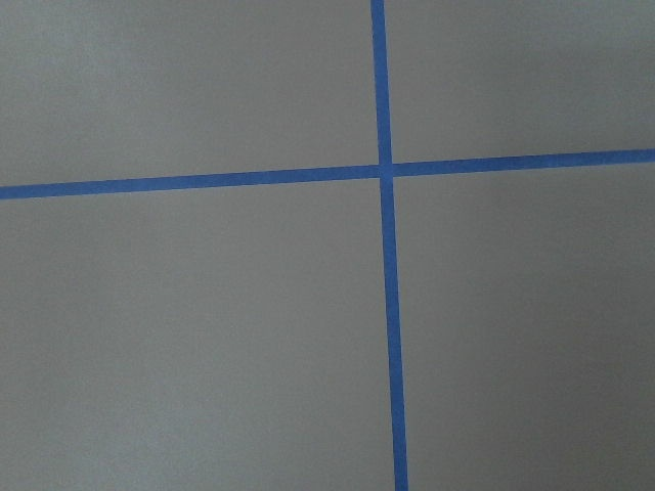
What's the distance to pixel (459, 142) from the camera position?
354 mm

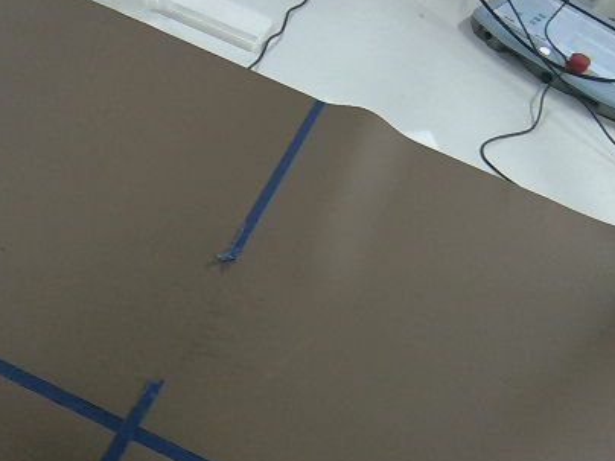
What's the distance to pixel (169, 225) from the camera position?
536 mm

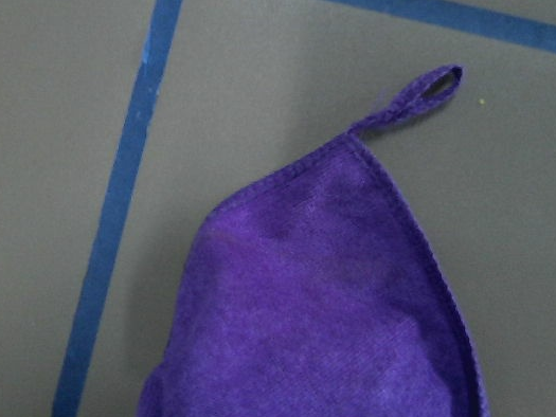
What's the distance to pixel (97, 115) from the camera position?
185 mm

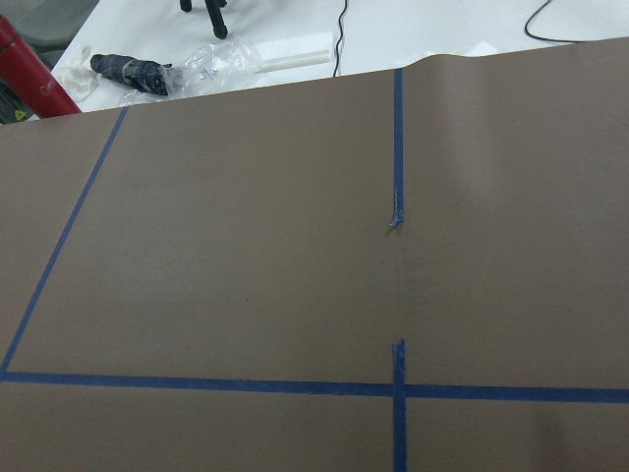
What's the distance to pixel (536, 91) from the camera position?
498 mm

